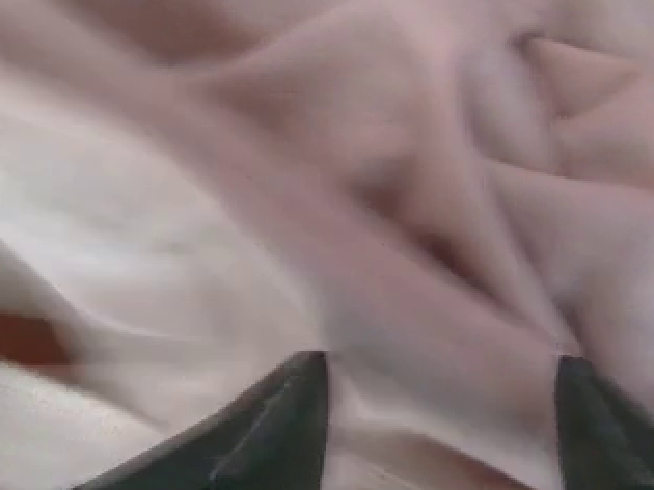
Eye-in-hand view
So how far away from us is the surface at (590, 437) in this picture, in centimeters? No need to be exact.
About 10 cm.
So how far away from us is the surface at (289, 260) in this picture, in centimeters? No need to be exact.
About 15 cm.
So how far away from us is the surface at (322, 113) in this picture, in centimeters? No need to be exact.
About 16 cm.
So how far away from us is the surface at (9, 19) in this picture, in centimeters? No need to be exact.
About 15 cm.
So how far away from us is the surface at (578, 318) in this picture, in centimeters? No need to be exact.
About 16 cm.
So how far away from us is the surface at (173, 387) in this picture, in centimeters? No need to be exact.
About 17 cm.
